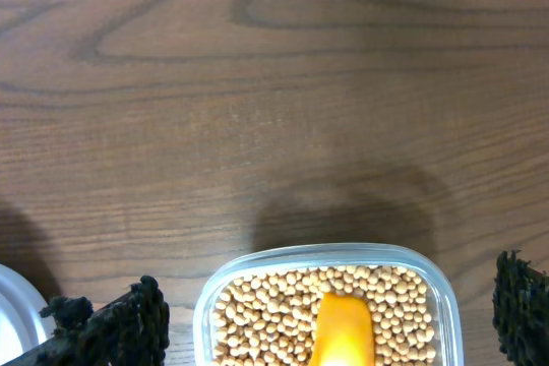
Specify the displacement of the fingertips to the yellow scoop, resolved along the gripper's left-right, up-down and forward-back axes. (in meters) Digits only. Count right and up and forward as positive. +0.01, -0.09, +0.06
